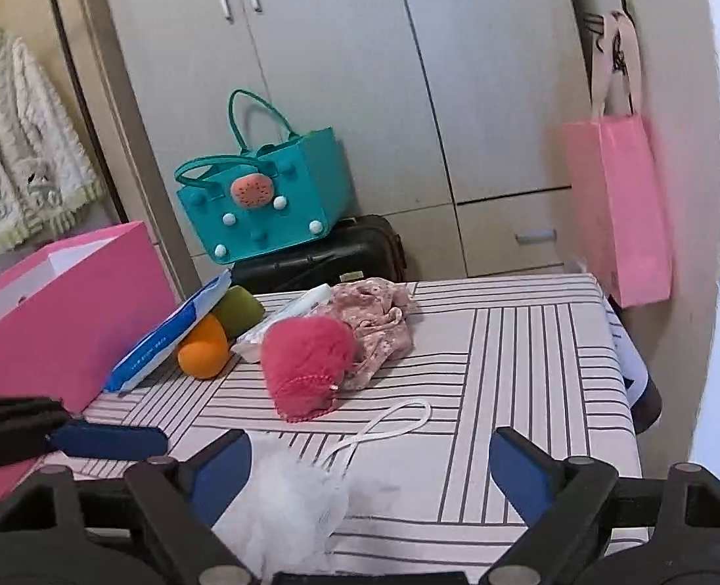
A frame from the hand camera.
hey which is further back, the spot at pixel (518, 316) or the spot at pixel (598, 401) The spot at pixel (518, 316).
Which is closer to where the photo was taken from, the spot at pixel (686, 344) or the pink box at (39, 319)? The pink box at (39, 319).
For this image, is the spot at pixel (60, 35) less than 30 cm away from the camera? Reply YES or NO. NO.
